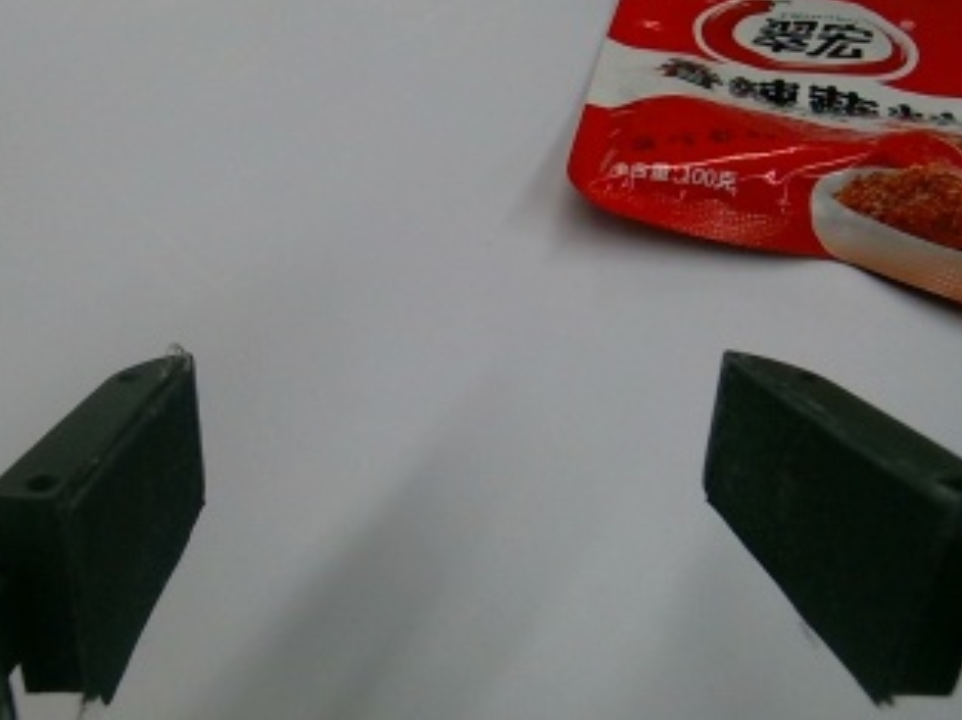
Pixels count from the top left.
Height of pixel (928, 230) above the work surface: 1.7cm
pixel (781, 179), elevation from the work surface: 2.1cm
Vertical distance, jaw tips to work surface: 5.5cm
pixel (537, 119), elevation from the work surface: 0.0cm
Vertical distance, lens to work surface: 15.1cm
